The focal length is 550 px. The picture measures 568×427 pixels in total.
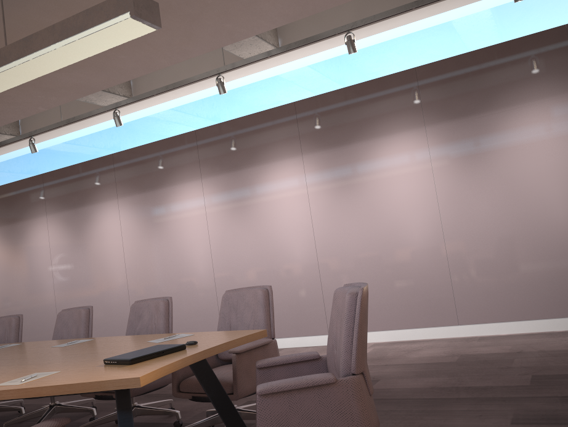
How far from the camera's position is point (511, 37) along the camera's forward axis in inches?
236

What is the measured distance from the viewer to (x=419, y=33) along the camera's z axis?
646 centimetres

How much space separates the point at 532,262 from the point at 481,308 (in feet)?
2.35

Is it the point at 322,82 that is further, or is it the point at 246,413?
the point at 322,82

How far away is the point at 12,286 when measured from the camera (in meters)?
9.32

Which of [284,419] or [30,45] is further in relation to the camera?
[30,45]

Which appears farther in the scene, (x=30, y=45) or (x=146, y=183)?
(x=146, y=183)

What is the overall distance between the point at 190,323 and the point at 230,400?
15.7ft

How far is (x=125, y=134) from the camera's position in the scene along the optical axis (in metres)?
8.61

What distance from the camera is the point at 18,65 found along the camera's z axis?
308 cm

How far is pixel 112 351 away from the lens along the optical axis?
3.07 metres

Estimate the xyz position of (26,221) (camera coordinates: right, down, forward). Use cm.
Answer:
(-428, 14, 917)

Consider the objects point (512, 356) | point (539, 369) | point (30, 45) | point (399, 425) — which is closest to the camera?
point (30, 45)

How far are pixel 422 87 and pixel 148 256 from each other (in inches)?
176

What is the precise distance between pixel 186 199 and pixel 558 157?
468cm

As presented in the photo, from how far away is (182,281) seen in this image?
7.67 meters

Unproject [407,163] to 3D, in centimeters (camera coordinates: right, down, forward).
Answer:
(141, -57, 619)

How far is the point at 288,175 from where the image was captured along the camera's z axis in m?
6.90

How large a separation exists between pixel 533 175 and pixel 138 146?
211 inches

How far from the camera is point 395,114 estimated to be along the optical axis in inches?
246

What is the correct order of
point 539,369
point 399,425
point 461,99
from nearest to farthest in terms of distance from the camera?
point 399,425, point 539,369, point 461,99

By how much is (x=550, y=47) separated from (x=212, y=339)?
4679 millimetres

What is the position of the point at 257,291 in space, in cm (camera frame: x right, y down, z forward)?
(-18, 54, 382)
